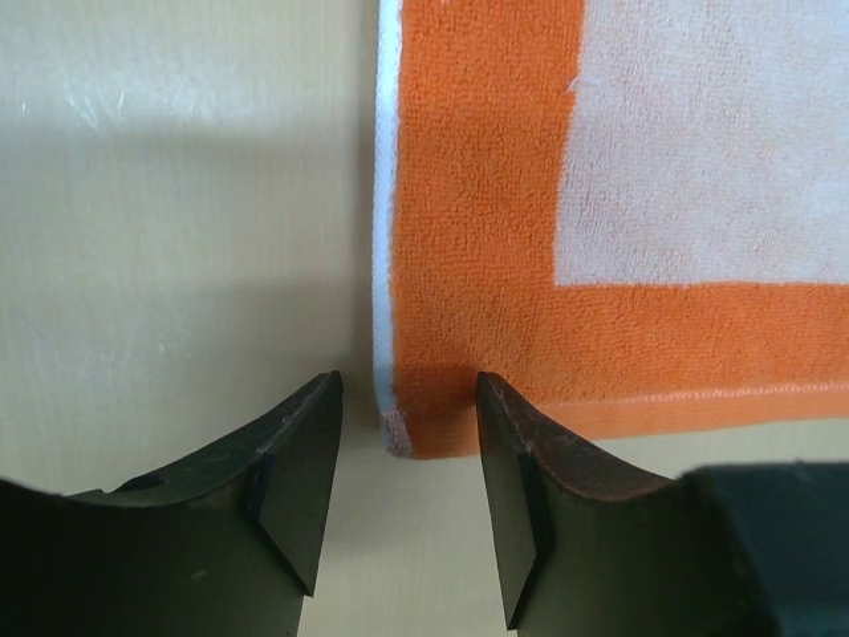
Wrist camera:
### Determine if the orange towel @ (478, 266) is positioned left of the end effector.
no

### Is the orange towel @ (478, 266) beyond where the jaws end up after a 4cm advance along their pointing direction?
no

